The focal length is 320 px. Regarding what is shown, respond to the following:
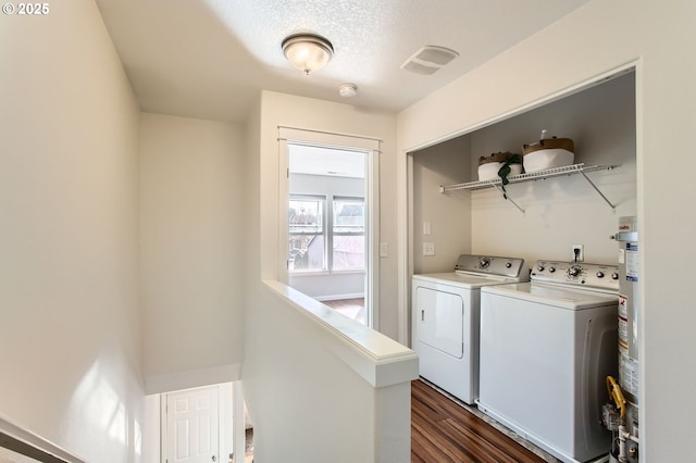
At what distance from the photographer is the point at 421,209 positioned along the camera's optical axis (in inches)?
120

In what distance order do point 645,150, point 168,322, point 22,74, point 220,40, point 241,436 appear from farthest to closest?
point 241,436
point 168,322
point 220,40
point 645,150
point 22,74

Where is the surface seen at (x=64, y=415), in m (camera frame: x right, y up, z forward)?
(-1.11, -0.72, 1.25)

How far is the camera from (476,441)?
1.98 metres

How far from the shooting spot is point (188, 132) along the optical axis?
125 inches

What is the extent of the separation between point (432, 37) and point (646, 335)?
1.78 meters

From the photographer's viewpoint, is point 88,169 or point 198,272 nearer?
point 88,169

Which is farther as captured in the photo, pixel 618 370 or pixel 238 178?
pixel 238 178

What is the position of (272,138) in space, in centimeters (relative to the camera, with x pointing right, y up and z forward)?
(-61, 75, 255)

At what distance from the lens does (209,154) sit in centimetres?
326

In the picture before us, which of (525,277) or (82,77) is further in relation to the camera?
(525,277)

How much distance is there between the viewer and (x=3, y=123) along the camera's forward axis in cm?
89

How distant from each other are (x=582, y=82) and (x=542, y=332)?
137 centimetres

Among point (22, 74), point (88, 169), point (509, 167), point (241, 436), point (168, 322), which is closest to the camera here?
point (22, 74)

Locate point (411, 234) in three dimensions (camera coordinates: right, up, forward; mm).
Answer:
(587, -25, 2932)

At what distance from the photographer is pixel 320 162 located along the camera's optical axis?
523 centimetres

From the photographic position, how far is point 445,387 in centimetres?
256

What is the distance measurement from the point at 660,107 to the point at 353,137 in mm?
1982

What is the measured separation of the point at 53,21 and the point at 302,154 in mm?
3613

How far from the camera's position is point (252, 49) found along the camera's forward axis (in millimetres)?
1935

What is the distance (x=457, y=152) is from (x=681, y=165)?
2115mm

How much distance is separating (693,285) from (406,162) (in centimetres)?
208

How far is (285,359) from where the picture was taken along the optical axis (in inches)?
72.4
